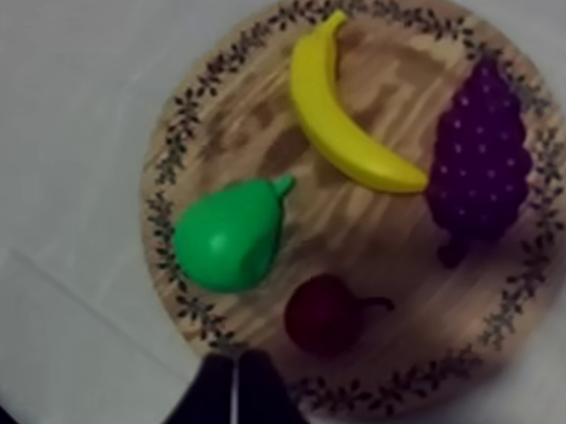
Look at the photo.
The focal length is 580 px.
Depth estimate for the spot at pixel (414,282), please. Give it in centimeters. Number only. 36.9
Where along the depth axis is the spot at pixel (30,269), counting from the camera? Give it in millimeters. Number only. 464
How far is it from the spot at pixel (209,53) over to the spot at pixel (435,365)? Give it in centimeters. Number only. 28.8
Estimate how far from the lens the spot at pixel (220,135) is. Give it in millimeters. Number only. 432
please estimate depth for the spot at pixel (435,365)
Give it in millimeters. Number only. 346
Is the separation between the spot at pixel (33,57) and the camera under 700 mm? yes
